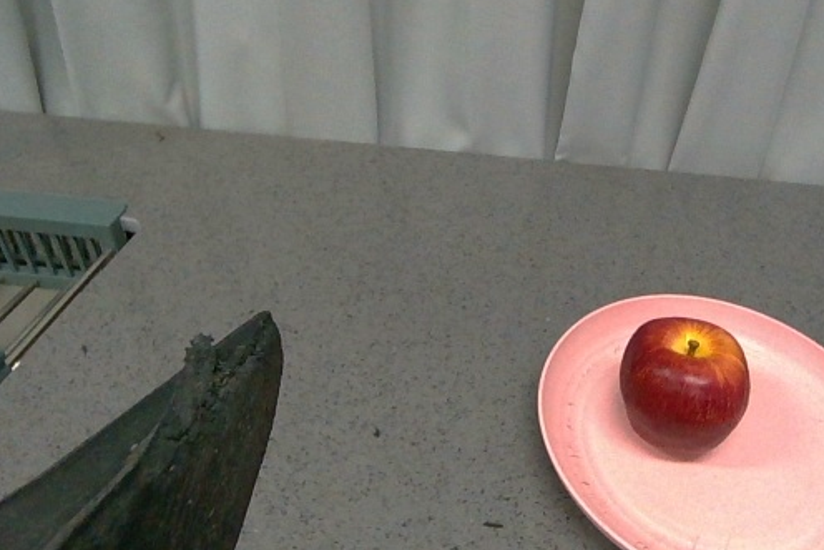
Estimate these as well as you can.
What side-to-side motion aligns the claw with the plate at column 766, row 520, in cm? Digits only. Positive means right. 15.1
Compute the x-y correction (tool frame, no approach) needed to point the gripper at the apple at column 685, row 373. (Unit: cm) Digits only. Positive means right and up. 10.3, -20.3
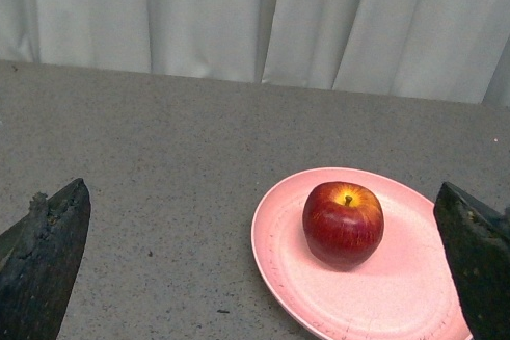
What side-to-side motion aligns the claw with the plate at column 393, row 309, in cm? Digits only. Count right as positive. 15.0
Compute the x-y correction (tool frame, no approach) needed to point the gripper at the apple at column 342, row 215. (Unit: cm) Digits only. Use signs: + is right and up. 10.3, -20.2
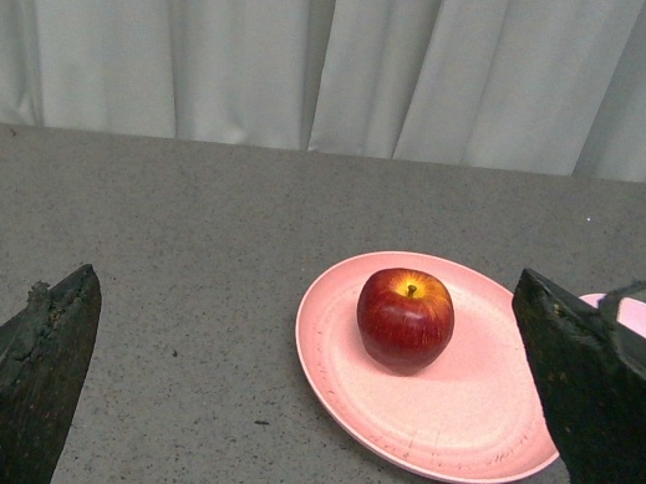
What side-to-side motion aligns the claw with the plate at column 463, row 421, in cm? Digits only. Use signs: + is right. 15.1
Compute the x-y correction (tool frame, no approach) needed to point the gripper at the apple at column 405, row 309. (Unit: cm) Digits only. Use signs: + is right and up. 10.5, -20.2
